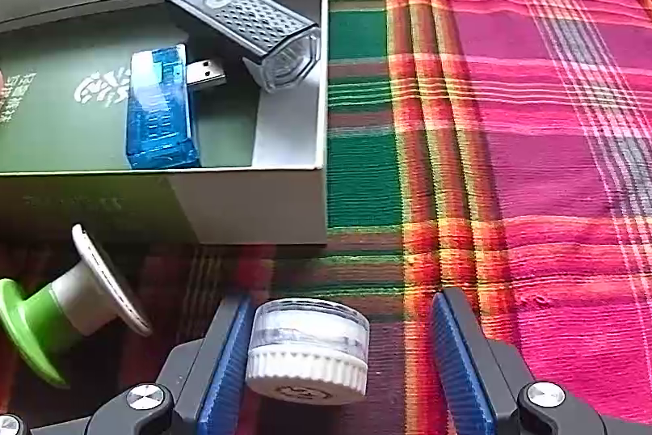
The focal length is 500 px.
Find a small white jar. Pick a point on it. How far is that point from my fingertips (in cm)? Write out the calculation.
Where the fingertips would meet: at (343, 314), depth ≈ 12.9 cm
Small white jar: at (309, 350), depth ≈ 9.9 cm
Ahead = object depth − fingertip depth = 9.9 − 12.9 = -3.0 cm
Right of the fingertips ≈ -0.7 cm
Down from the fingertips ≈ -0.1 cm
Straight-line distance = √(ahead² + right² + down²) = √((-3.0)² + (-0.7)² + (-0.1)²) = 3.1 cm
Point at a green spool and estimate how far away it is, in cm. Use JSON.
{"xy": [65, 301], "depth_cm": 10.6}
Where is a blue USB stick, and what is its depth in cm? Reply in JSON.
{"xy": [161, 111], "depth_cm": 15.3}
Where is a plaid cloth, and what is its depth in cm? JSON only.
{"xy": [586, 120], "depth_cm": 16.8}
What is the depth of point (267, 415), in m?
0.112
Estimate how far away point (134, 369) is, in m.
0.119
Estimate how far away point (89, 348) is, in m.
0.123
